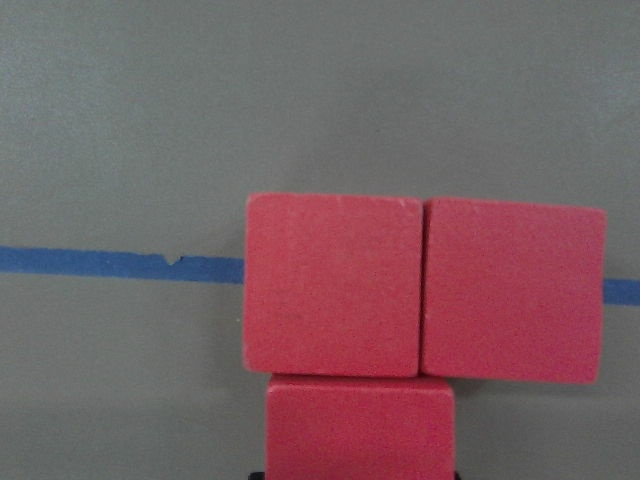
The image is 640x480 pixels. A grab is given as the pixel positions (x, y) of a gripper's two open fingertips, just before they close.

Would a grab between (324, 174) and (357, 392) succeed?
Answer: Yes

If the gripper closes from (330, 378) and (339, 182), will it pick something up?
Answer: Yes

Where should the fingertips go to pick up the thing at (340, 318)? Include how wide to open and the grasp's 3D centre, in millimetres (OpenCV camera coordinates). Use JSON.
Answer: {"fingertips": [[401, 393], [405, 173]], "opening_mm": 76, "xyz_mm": [29, 14, 160]}

